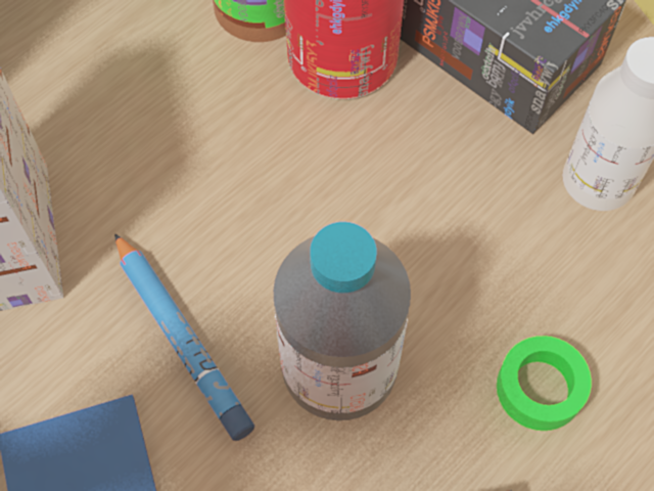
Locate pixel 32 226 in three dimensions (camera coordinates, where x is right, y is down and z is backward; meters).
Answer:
(-0.160, -0.010, -0.555)

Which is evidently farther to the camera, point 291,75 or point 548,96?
point 291,75

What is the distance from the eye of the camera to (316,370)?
508mm

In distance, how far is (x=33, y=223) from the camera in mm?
560

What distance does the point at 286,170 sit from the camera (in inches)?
25.59

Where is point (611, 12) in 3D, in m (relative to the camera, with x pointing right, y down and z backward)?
(0.173, -0.141, -0.619)

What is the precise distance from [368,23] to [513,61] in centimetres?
9.3

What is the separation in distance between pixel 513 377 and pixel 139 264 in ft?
0.744

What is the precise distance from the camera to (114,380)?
1.928 ft

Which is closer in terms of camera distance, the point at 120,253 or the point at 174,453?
the point at 174,453

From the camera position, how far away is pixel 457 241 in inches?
24.70

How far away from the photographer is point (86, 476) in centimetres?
55.8

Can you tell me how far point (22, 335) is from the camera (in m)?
0.600

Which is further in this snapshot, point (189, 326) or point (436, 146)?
point (436, 146)

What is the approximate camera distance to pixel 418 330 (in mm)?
601

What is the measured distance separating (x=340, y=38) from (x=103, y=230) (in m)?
0.187

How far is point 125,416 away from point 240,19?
0.893ft
